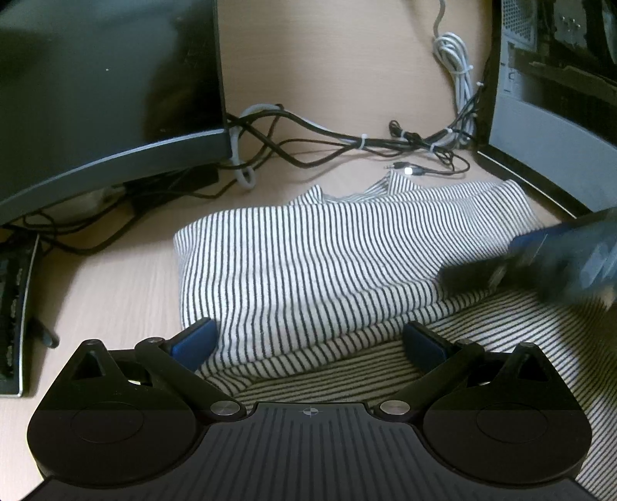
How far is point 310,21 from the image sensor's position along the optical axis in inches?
10.56

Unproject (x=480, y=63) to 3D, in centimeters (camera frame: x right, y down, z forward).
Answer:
(27.2, -30.0, 32.2)

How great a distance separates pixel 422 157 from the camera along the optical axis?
364 millimetres

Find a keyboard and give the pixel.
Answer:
[16, 308]

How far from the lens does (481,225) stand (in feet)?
0.608

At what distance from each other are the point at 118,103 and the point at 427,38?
1.340 ft

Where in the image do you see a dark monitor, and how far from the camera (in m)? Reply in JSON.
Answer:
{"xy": [100, 96], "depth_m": 0.101}

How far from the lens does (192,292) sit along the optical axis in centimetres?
15.4

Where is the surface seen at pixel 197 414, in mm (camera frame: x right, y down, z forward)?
(-27, 39, 58)

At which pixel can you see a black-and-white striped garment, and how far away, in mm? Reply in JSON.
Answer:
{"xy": [316, 262], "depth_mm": 170}

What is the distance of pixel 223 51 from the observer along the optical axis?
267 millimetres

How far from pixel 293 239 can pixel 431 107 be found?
355 millimetres

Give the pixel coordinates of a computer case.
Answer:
(555, 104)

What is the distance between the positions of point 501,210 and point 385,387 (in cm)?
16.5

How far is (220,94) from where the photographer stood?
0.123 metres

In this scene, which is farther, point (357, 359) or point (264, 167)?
point (264, 167)

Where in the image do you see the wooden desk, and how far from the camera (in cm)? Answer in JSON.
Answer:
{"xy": [116, 293], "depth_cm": 18.1}

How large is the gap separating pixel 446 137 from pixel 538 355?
1.260 ft

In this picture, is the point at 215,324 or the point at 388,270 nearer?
the point at 215,324

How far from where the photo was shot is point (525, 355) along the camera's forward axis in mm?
70

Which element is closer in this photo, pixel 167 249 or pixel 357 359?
pixel 357 359

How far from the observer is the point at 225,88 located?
29.7cm
